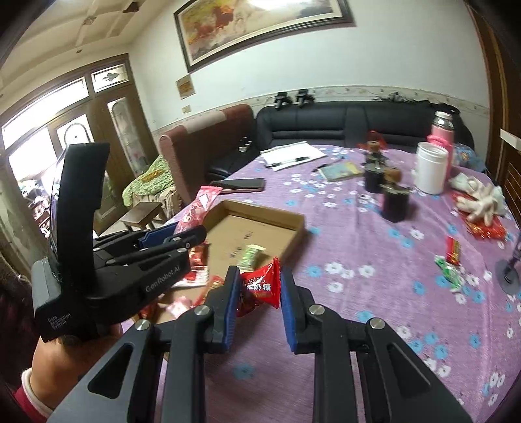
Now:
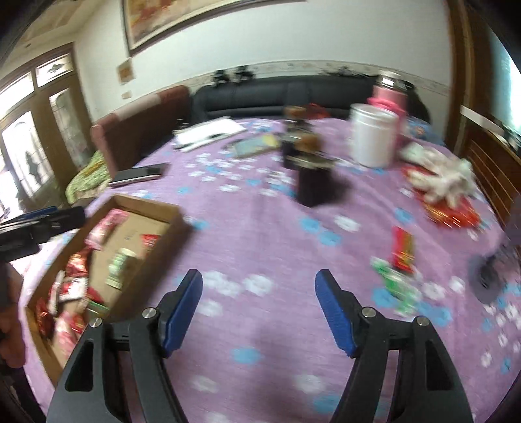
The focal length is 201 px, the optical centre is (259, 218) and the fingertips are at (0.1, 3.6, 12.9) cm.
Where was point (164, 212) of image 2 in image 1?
[287, 219]
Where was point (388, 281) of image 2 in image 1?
[444, 271]
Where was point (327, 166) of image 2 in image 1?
[405, 192]
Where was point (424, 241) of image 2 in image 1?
[466, 247]
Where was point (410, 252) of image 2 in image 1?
[457, 253]
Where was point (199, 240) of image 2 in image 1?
[315, 241]
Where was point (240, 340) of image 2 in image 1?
[359, 307]
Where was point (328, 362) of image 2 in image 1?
[413, 318]
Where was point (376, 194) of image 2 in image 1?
[434, 213]
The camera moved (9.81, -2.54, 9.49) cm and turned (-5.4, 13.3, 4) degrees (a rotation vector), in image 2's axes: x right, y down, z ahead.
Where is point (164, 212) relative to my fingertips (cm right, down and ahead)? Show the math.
Same point in image 1: (287, 219)
Lens distortion: too large to triangulate
Depth by eye: about 26.4 cm
Right of the camera: about -13.5 cm
Down from the camera: about -0.9 cm
Offset = (right, down, depth) - fingertips = (-13.5, -0.9, 26.4) - (0.1, 3.6, 12.9) = (-13.6, -4.5, 13.5) cm
Is that point where the fingertips would close? no
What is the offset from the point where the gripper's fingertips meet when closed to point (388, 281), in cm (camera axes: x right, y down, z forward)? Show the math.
Same point in image 1: (444, 271)
Lens distortion: too large to triangulate
Depth by eye: about 16.8 cm
Right of the camera: about 13.3 cm
Down from the camera: about 6.5 cm
Offset = (right, down, depth) - fingertips = (13.3, 6.5, 16.8) - (0.1, 3.6, 12.9) = (13.2, 2.9, 3.9) cm
Is that point where the fingertips would close? no
